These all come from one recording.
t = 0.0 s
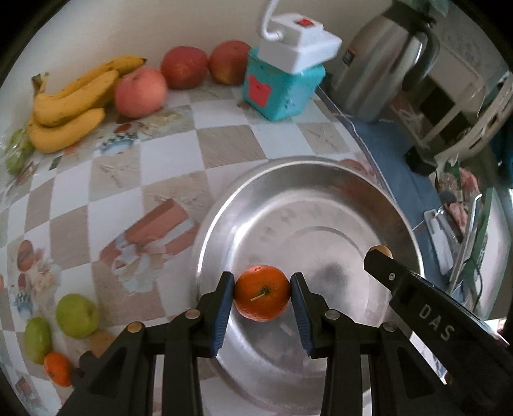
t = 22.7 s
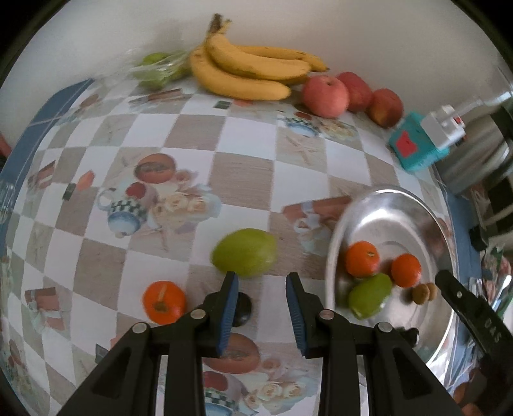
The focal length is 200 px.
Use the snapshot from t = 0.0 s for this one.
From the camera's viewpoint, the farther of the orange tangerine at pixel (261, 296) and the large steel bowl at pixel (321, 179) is the large steel bowl.
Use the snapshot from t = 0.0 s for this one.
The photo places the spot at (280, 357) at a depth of 13.7 cm.
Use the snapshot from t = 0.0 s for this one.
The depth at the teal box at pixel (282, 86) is 17.5 cm.
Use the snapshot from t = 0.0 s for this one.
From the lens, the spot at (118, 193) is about 15.4 cm away.
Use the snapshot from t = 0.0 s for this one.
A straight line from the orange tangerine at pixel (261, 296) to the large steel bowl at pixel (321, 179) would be 12.6 cm long.
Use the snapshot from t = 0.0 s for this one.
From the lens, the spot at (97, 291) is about 12.2 cm away.
